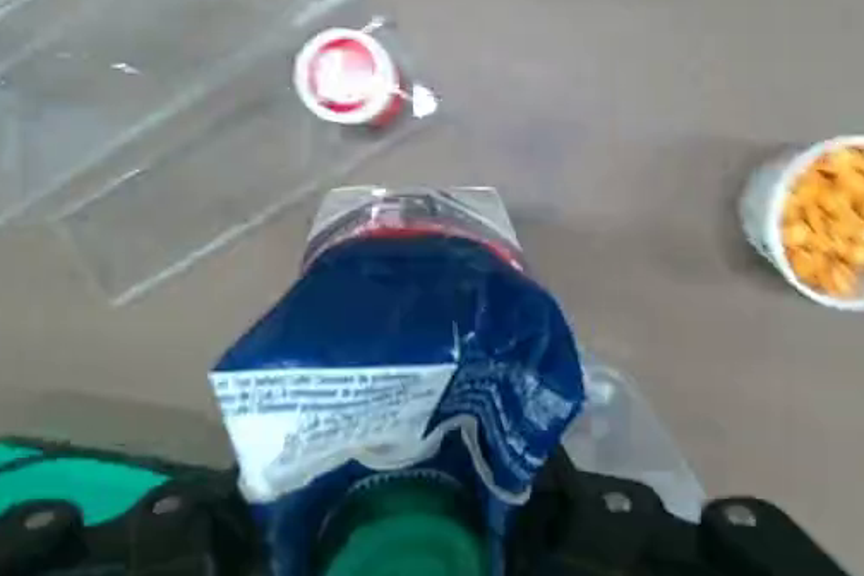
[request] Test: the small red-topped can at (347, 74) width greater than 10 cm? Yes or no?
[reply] No.
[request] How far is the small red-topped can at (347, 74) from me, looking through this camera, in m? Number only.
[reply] 0.389
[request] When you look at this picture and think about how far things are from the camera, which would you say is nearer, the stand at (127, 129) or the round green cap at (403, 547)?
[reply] round green cap
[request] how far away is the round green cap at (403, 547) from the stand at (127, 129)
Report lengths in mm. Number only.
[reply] 490
